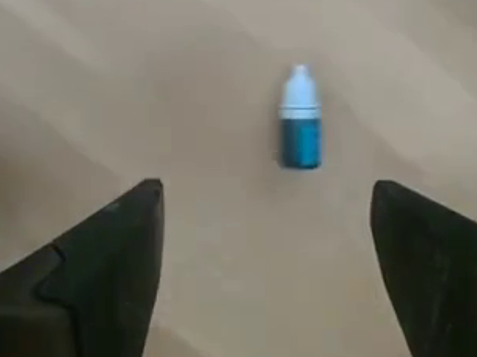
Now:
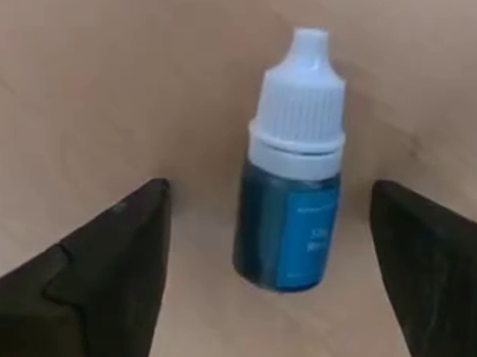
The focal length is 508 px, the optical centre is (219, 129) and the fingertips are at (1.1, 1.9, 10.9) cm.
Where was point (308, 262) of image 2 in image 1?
[313, 154]
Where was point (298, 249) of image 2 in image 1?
[308, 149]
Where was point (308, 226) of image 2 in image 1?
[310, 138]
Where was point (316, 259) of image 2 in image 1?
[316, 153]
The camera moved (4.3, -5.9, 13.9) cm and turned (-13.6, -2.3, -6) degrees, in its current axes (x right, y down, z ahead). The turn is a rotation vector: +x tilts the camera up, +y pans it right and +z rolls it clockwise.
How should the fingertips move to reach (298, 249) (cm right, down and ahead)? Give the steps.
In image 1: (308, 149)
Lens distortion: small
With the camera's turn undone = (308, 149) rotated by (13.6, 2.3, 6) degrees = (335, 38)
Parallax in y = 38 - 249 = -211 px
Pixels from centre = 38 - 129 = -91 px
Depth = (focal length * move down - pixels from centre * move ahead) / parallax = (508 * (-5.9) - (-91) * 13.9) / (-211) = (-2997.2 - (-1264.9)) / (-211) = -1732.3 / (-211) = 8.2 cm
Right of the camera = (x - centre x) * depth / focal length = (298 - 219) * 8.2 / 508 = 1.3 cm
Down from the camera = (y - centre y) * depth / focal length = (249 - 129) * 8.2 / 508 = 1.9 cm
Offset = (right, down, depth) - fingertips = (1.3, 1.9, 8.2) - (1.1, 1.9, 10.9) = (0.2, 0.0, -2.7) cm
Between the fingers? maybe
